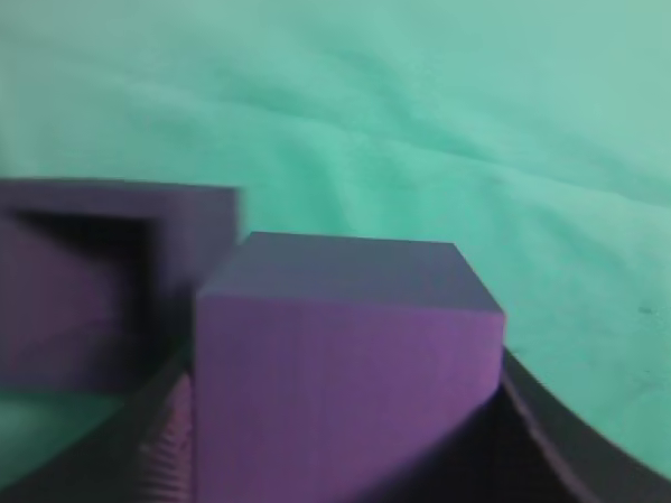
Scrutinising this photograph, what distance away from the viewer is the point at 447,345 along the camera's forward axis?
0.324ft

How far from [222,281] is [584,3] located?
9.05 inches

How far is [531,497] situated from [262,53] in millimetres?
224

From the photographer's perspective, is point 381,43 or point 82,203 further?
point 381,43

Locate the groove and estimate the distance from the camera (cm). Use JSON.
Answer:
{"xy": [83, 280], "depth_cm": 24.2}

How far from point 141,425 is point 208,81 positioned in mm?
203

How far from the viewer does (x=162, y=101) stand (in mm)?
261

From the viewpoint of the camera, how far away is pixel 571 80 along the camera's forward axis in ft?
0.828

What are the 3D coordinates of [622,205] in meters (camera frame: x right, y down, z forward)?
(0.134, -0.022, 0.257)

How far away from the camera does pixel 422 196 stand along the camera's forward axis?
10.23 inches

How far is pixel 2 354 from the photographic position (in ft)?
0.690

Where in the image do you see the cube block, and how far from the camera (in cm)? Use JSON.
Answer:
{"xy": [345, 359], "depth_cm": 9.9}

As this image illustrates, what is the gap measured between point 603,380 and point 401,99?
0.167 m

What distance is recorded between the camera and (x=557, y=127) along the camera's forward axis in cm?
25.5

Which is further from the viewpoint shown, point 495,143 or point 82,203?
point 495,143

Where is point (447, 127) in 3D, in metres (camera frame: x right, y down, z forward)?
(0.053, -0.059, 0.259)

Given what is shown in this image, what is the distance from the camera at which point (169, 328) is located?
202mm

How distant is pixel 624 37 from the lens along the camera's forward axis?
247mm
